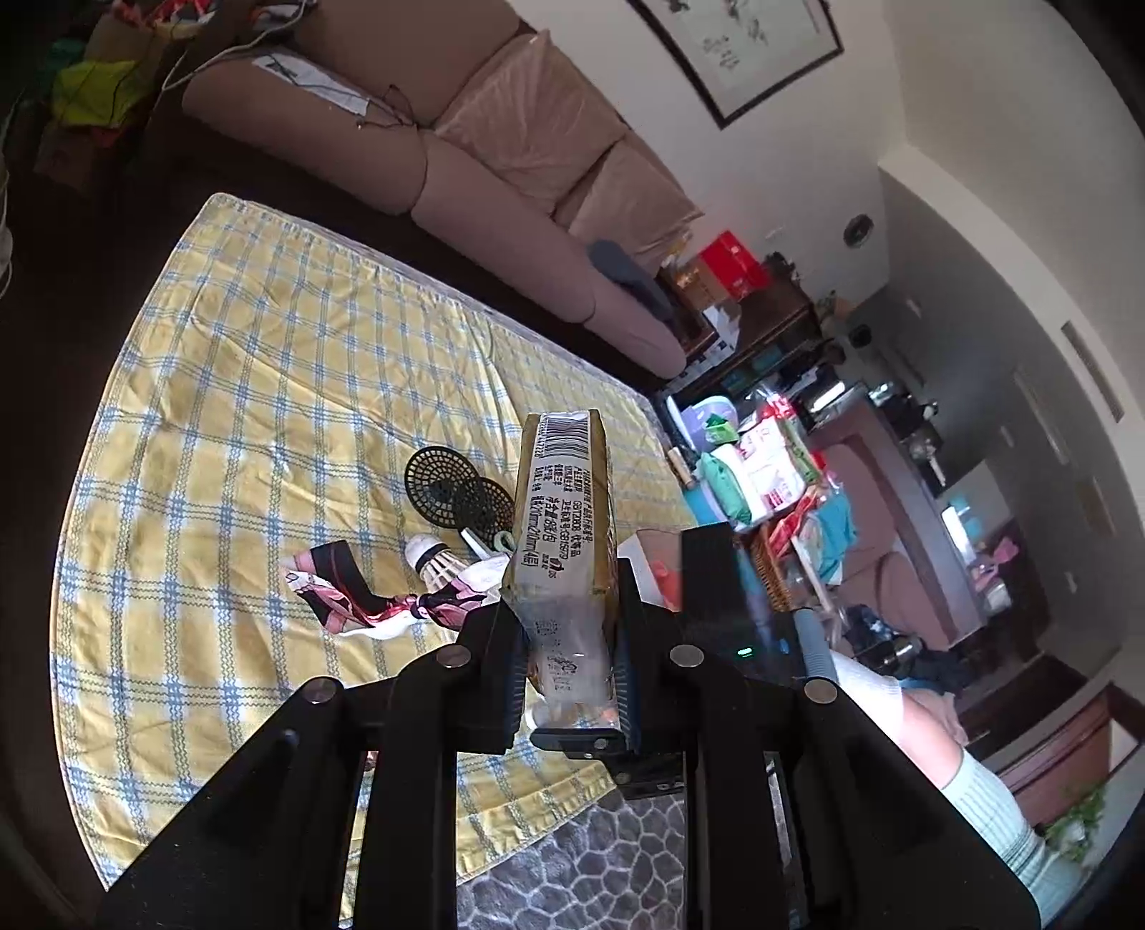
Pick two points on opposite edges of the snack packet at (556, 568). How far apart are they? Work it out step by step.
Actual span ≈ 2.2 cm
Endpoints: (508, 568), (613, 568)
Span in pixels = 613 − 508 = 105 px
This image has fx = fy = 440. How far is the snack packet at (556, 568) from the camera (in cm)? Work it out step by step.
Distance from the camera = focal length × actual span ÷ span in pixels = 440 × 2.2 ÷ 105 = 9.2 cm
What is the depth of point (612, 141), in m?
1.324
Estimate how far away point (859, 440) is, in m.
2.003
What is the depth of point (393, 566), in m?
0.250
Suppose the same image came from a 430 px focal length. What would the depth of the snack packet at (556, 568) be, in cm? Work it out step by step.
Distance from the camera = focal length × actual span ÷ span in pixels = 430 × 2.2 ÷ 105 = 9.0 cm
